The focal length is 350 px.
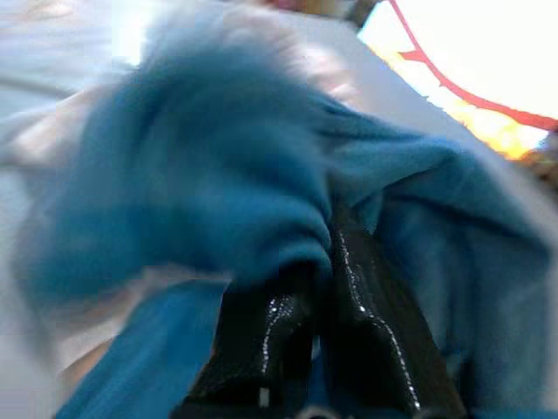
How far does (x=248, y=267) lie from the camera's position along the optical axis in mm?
64

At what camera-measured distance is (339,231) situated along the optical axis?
6.8 cm

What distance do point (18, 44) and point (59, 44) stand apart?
0.096ft

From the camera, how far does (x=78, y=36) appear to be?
0.317 metres

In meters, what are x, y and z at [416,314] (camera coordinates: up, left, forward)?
(-0.019, -0.024, 0.062)

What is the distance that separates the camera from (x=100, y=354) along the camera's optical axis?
0.155m

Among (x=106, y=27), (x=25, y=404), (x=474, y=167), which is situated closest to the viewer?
(x=474, y=167)

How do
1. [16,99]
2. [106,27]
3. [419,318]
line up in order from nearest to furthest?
1. [419,318]
2. [16,99]
3. [106,27]

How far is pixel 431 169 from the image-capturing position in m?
0.106

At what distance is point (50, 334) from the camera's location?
159mm

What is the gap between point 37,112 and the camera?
0.239 m

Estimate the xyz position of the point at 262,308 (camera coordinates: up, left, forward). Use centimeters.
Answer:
(-1.7, 0.3, 6.0)

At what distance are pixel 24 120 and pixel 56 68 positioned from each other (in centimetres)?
6.9

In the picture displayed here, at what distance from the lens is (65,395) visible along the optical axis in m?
0.150

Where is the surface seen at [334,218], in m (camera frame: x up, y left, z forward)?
(-0.003, -0.011, 0.070)

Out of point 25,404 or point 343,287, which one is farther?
point 25,404

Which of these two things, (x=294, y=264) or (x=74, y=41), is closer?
(x=294, y=264)

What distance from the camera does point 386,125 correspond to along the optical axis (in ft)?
0.360

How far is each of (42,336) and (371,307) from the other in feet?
0.527

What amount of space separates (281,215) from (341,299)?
18mm

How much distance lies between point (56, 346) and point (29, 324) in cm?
1.6

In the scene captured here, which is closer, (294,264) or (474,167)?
(294,264)
